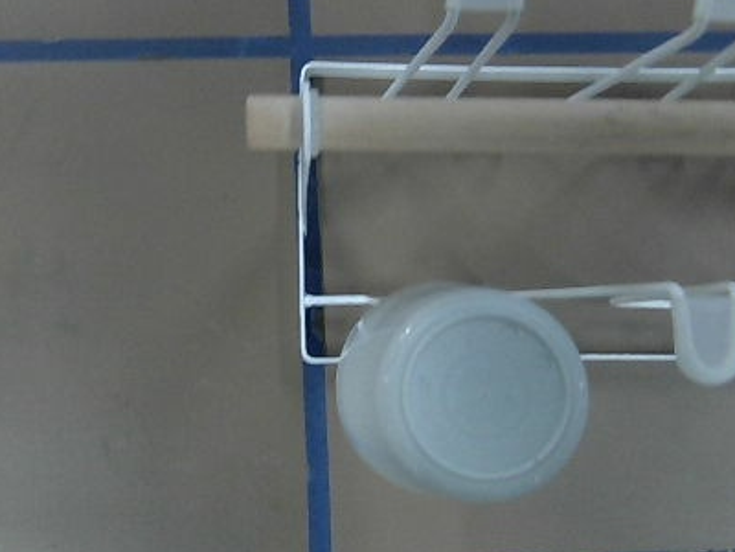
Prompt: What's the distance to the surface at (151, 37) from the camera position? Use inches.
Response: 15.2in

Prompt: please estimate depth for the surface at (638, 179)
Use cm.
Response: 39.4cm

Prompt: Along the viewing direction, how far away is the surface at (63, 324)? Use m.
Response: 0.375m

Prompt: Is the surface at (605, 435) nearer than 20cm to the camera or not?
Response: no

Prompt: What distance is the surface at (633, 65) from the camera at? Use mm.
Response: 392mm

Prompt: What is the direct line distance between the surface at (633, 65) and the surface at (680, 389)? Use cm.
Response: 14.7cm

